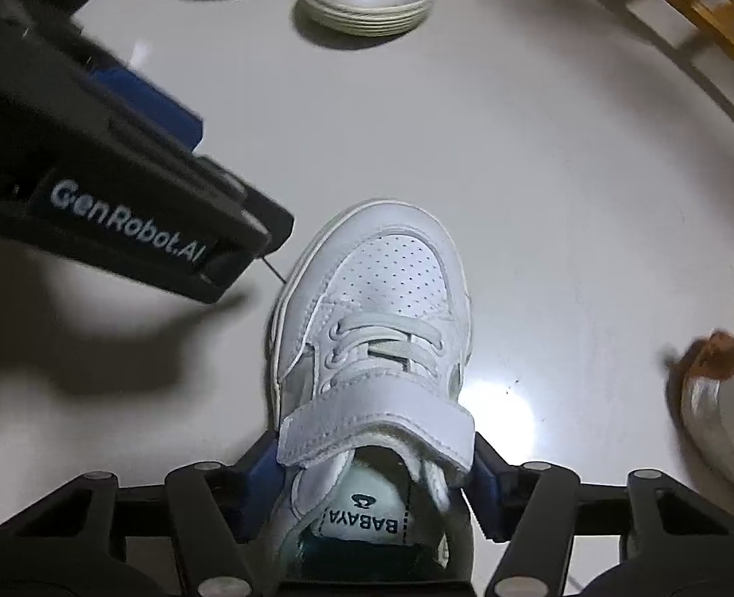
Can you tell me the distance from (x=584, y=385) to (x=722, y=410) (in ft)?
0.231

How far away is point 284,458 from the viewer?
0.122 metres

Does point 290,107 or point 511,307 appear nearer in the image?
point 511,307

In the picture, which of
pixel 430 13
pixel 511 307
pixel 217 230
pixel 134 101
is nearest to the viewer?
pixel 217 230

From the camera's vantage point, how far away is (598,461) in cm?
20.6

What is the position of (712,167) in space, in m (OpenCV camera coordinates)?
(0.230, -0.091, 0.272)

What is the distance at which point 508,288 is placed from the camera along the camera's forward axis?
9.11 inches

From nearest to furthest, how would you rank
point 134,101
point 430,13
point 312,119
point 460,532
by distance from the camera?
1. point 460,532
2. point 134,101
3. point 312,119
4. point 430,13

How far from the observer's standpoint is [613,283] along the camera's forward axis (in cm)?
23.6

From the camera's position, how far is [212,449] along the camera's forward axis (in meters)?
0.198

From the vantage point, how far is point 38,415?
0.196 m

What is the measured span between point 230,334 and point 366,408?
0.115 meters

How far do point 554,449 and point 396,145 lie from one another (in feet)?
0.552

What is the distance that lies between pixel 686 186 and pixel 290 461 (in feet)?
0.930

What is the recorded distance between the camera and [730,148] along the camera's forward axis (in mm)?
281

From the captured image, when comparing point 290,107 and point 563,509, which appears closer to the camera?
point 563,509

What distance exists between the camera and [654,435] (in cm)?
21.1

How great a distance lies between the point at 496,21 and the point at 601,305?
204 millimetres

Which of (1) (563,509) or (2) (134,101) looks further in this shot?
(2) (134,101)

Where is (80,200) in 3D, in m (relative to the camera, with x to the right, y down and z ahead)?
(-0.042, -0.015, 0.064)

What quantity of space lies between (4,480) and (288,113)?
0.238 m

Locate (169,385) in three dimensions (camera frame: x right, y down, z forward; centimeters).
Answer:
(-8.6, 3.7, 20.6)

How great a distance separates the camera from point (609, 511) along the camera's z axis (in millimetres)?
83
